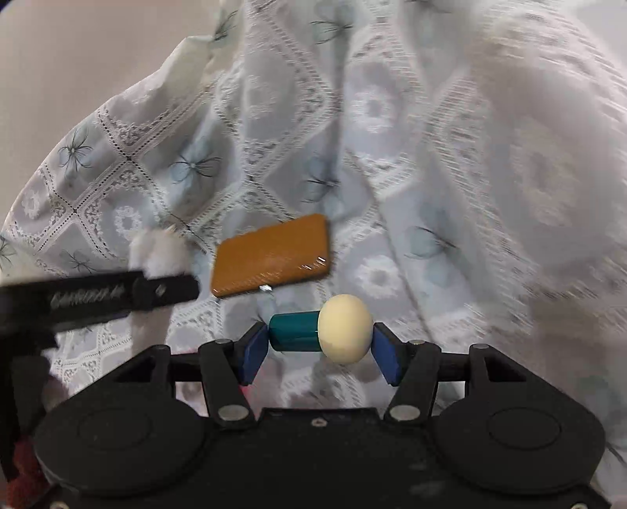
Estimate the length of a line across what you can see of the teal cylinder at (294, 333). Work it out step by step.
Real size ≈ 2.1 cm
Opposite edges: (293, 312), (295, 351)
Apparent size = √((295 - 293)² + (351 - 312)²) = 39 px
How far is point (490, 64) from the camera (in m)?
0.101
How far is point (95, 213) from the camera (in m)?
0.310
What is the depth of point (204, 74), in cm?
26.6
